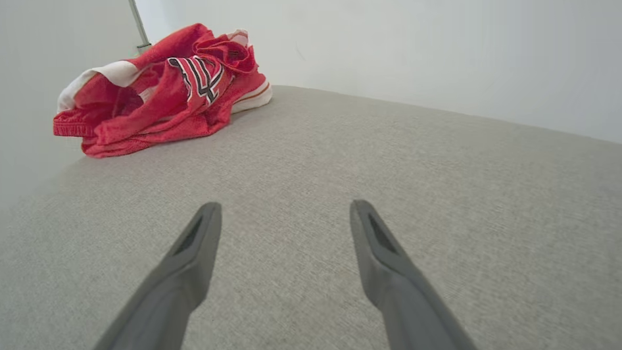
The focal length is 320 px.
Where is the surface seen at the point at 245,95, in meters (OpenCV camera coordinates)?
(-0.090, -0.109, 0.446)

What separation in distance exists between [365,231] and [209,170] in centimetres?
26.3

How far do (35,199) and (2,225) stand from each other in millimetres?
43

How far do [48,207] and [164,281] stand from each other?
1.193 ft

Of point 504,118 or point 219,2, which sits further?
point 219,2

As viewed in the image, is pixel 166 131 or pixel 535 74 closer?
pixel 166 131

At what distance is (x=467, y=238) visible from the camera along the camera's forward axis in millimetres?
206

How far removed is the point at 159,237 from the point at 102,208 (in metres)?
0.10

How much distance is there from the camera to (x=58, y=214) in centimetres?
32.0

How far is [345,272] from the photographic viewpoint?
19.7cm

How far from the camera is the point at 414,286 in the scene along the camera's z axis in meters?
0.07

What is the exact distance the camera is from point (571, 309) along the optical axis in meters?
0.16

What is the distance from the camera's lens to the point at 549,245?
7.64 inches

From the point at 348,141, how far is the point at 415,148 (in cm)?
6.7

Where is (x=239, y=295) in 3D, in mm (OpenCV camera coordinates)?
(-45, 76, 197)

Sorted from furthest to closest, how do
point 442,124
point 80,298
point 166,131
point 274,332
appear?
point 166,131 > point 442,124 > point 80,298 > point 274,332

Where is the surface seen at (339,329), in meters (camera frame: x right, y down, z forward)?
(0.016, 0.084, 0.168)

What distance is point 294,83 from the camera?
2.672ft

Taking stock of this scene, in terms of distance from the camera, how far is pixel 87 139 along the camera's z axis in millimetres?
410

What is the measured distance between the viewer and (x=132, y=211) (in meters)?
0.29

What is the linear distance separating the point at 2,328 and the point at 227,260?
0.19m

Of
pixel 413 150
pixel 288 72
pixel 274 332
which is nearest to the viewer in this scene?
pixel 274 332
